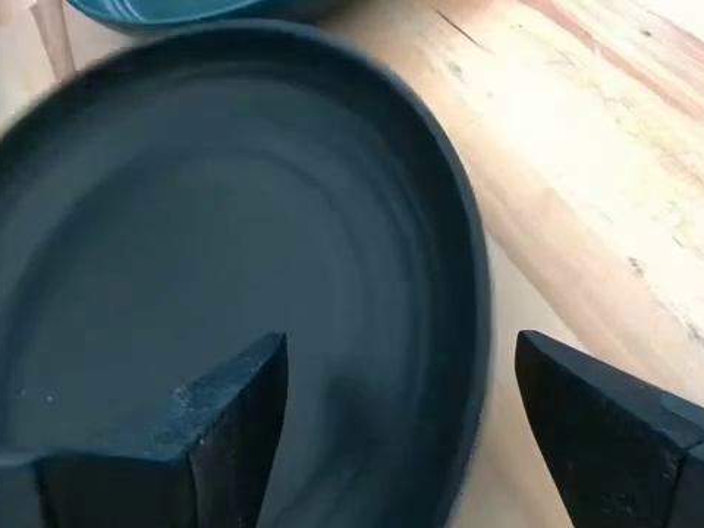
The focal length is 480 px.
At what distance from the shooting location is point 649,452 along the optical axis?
0.210 ft

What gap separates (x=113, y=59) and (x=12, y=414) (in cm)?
13.3

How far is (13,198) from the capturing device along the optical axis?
18.9 cm

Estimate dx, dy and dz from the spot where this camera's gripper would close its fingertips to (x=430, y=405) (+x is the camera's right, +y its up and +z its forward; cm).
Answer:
(0.7, -1.8, 1.4)

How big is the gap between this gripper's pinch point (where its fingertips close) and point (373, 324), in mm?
29

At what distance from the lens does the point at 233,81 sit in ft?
0.58

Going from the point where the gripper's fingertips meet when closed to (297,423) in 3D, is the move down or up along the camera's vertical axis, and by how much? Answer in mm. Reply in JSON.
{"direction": "down", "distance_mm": 25}

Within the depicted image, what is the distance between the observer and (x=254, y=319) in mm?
148

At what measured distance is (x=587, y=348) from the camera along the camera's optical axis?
12.1cm

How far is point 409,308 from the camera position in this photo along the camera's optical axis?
0.14 meters

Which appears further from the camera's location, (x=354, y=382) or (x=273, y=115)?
(x=273, y=115)

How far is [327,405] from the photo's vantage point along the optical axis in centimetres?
13.1

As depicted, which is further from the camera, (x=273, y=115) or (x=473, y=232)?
(x=273, y=115)

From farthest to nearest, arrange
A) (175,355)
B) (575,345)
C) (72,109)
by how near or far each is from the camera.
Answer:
(72,109) → (175,355) → (575,345)

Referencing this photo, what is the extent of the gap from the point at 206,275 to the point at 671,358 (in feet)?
0.45

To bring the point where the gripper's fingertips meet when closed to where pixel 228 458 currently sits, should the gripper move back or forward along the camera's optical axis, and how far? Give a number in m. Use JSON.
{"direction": "back", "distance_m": 0.039}

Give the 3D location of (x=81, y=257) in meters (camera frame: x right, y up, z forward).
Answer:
(-0.100, 0.002, 0.177)

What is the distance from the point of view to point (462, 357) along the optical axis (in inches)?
4.81

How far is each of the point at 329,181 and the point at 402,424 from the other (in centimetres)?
8.0

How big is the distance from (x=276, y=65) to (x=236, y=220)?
59 mm

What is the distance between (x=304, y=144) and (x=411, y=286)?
0.07 m

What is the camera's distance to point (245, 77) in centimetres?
17.7

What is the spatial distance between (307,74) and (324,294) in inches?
3.13

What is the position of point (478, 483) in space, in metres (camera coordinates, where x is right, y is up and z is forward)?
(0.031, -0.054, 0.116)

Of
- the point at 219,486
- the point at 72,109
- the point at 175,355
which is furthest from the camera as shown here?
the point at 72,109

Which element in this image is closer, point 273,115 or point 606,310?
point 606,310

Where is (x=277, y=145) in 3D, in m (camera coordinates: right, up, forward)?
(-0.026, 0.042, 0.168)
